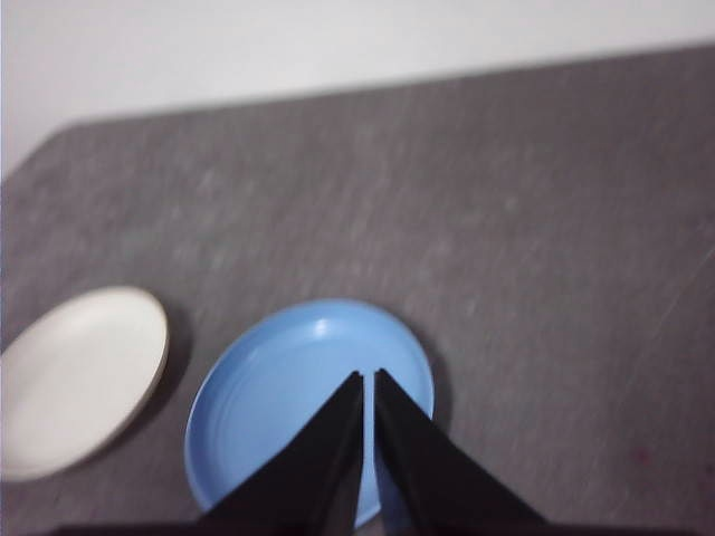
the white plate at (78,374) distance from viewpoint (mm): 507
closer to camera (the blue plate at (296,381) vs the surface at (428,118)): blue plate at (296,381)
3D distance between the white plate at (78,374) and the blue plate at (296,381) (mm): 240
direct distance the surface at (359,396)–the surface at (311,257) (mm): 436
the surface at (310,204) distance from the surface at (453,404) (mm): 307
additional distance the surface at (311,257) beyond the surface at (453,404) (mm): 149
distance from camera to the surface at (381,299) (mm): 476
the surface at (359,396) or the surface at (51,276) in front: surface at (359,396)
